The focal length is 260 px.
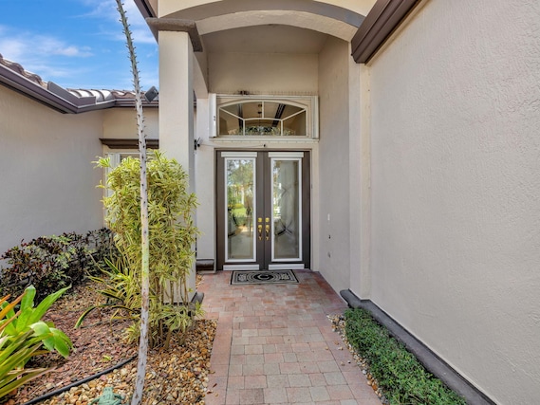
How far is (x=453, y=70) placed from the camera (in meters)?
2.24

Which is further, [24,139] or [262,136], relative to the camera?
[262,136]

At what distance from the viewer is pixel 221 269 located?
261 inches

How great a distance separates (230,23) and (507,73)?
3589 mm

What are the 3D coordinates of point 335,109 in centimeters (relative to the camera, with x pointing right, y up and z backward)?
(126, 179, -510)

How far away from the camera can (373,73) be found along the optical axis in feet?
12.2

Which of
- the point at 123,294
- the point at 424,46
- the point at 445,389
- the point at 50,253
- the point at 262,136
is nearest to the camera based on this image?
the point at 445,389

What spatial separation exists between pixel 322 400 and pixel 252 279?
11.8 feet

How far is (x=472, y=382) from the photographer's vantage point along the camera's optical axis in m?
2.06

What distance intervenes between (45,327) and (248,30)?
589cm

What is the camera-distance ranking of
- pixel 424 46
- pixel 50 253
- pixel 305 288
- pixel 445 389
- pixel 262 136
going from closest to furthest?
pixel 445 389
pixel 424 46
pixel 50 253
pixel 305 288
pixel 262 136

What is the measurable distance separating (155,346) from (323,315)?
253 centimetres

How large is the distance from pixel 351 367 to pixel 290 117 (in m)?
5.46

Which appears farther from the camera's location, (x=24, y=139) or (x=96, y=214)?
(x=96, y=214)

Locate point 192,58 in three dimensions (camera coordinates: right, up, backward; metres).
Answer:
(-1.15, 2.12, -3.86)

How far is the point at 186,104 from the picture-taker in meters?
3.58

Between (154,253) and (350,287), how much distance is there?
9.94 feet

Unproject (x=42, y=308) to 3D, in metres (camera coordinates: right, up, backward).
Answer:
(-2.24, -1.04, -2.55)

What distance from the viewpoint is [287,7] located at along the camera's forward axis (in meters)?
3.81

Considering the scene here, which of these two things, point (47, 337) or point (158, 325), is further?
point (158, 325)

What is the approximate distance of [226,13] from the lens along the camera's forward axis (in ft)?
12.4

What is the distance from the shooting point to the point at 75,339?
296 centimetres

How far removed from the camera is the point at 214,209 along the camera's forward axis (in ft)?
21.3
